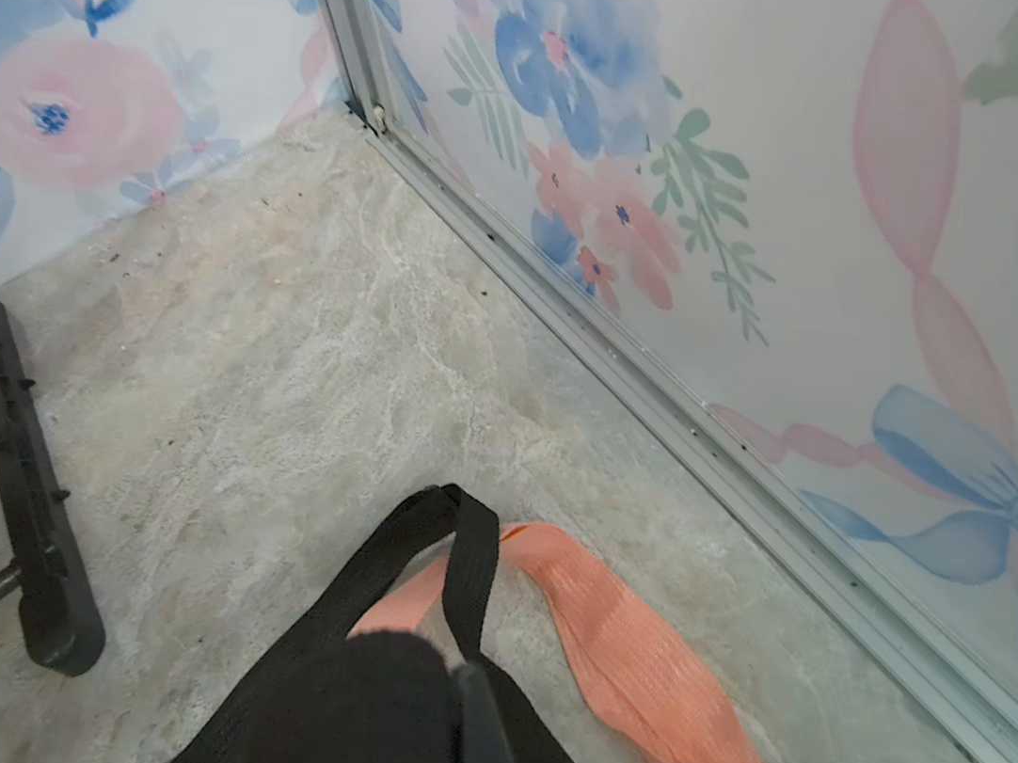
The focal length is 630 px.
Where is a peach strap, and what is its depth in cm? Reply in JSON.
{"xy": [652, 691], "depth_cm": 28.6}
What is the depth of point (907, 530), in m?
0.322
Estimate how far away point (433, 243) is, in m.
0.494
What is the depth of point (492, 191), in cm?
54.2
